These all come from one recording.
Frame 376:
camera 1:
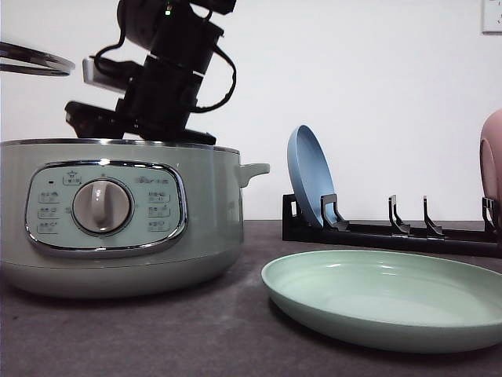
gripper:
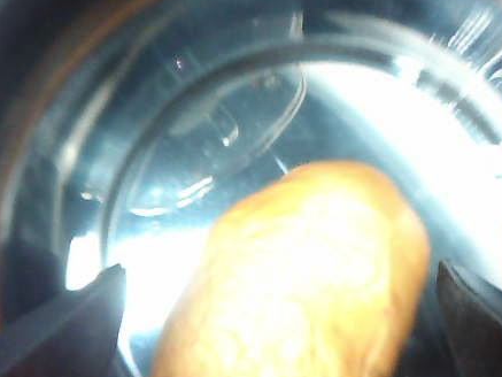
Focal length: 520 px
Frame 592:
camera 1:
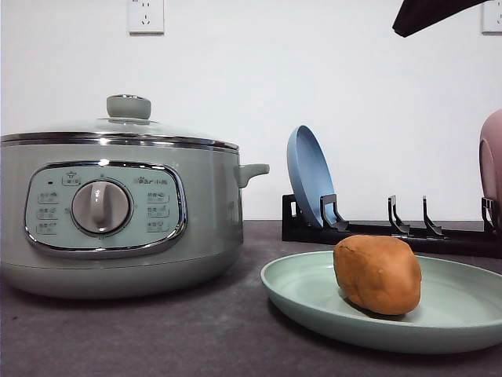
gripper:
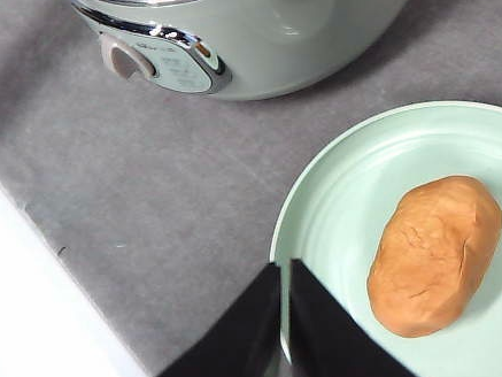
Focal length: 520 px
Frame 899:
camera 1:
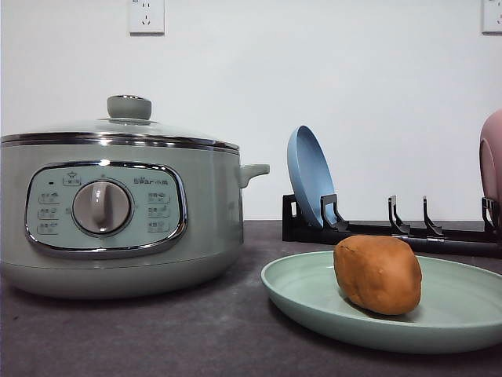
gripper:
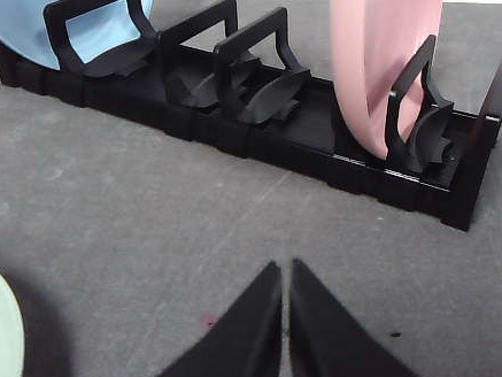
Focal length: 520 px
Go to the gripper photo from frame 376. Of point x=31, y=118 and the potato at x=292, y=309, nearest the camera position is the potato at x=292, y=309.
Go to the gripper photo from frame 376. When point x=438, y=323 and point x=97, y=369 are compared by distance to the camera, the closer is point x=97, y=369.
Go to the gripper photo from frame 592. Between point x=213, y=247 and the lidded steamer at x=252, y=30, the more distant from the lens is point x=213, y=247.
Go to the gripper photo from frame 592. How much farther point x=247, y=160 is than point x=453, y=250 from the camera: 120 mm.
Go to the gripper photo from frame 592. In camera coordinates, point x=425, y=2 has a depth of 358 mm.
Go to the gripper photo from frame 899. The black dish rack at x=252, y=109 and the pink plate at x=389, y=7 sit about 123 mm from each other.
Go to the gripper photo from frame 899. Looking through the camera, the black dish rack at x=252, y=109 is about 380 mm away.
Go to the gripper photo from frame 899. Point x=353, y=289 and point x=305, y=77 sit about 213 mm from each other.
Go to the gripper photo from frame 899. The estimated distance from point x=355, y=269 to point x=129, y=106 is 223 mm.
